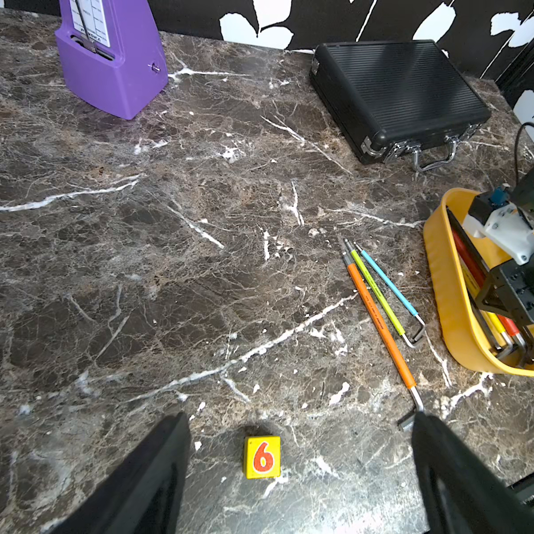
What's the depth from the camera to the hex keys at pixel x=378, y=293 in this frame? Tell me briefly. About 39.0cm.
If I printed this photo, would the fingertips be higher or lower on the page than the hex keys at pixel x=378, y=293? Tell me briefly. The fingertips are lower in the photo.
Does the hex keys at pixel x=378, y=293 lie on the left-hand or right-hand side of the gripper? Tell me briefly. right
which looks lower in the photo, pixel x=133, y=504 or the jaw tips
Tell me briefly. Pixel x=133, y=504 is lower in the photo.
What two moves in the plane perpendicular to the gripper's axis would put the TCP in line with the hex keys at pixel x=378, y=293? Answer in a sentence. It's 9.4cm to the right and 12.5cm down in the gripper's frame.
